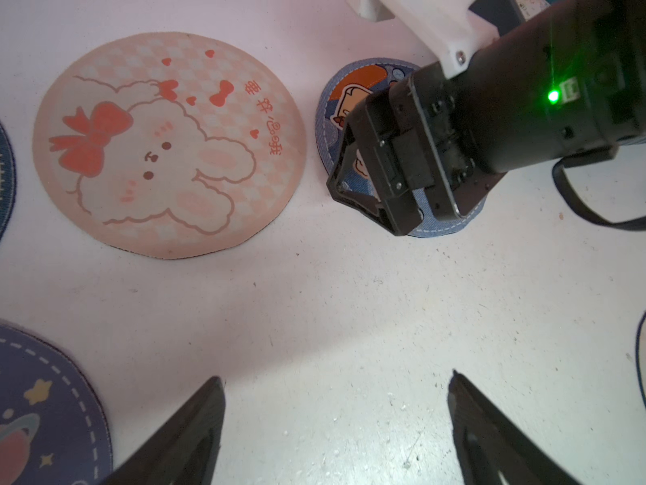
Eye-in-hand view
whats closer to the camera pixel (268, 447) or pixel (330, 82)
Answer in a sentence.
Pixel (268, 447) is nearer.
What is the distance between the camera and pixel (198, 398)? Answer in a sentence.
I'd say 8.4 cm.
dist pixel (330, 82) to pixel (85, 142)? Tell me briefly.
approx 19.6 cm
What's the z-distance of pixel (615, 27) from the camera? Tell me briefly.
Roughly 9.0 cm from the viewpoint.
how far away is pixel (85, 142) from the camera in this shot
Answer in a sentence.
I'd say 19.0 cm.
